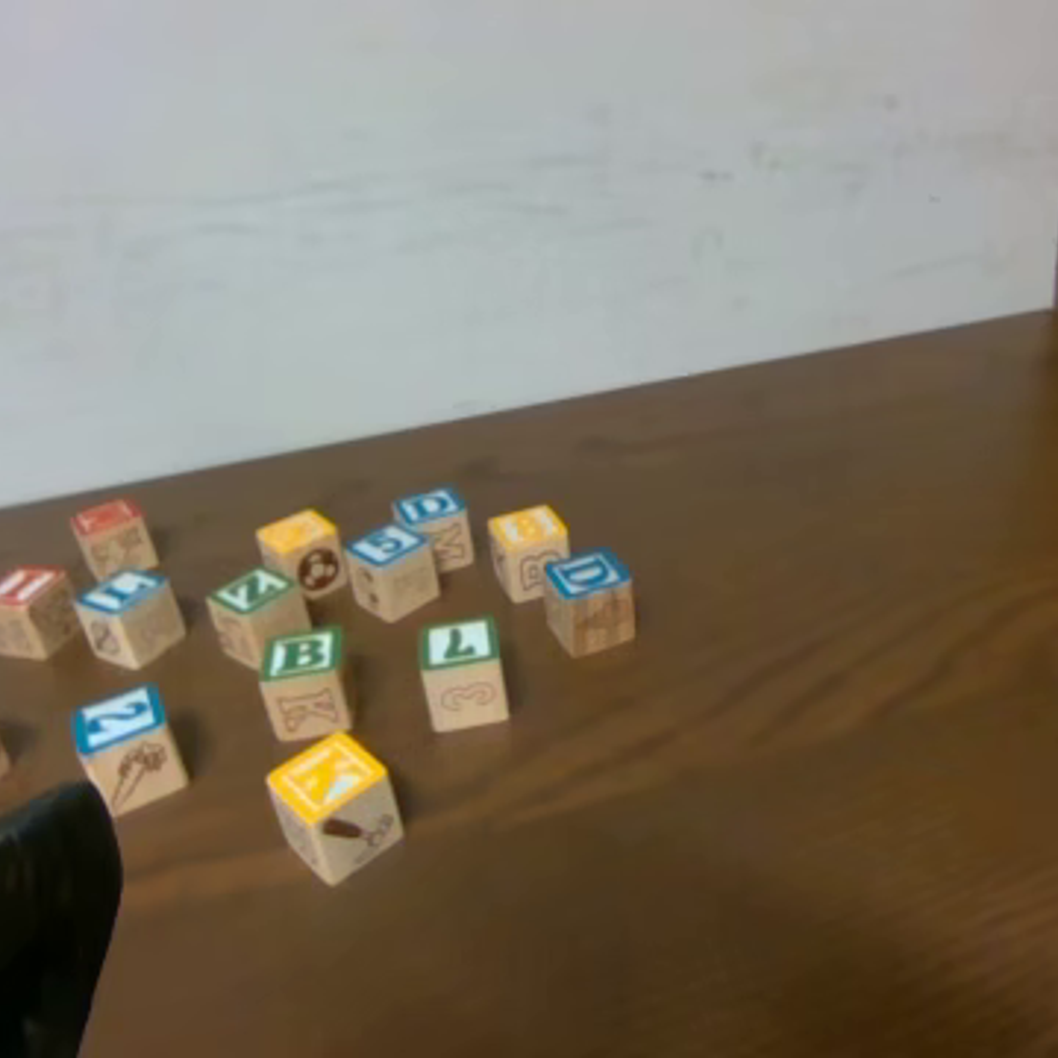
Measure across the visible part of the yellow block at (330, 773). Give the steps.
Physical size ≈ 2.9 cm
Edges: (286, 802), (365, 751)
Size in the image = √((365 - 286)² + (802 - 751)²) = 94 px
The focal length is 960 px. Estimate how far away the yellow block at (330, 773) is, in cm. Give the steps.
Distance = focal length · physical size / size in the image = 960 · 2.9 / 94 = 29.6 cm
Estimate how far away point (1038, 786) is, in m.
0.318
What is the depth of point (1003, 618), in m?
0.401
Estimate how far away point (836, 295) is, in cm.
67.5
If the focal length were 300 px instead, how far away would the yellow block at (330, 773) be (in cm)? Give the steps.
Distance = focal length · physical size / size in the image = 300 · 2.9 / 94 = 9.3 cm
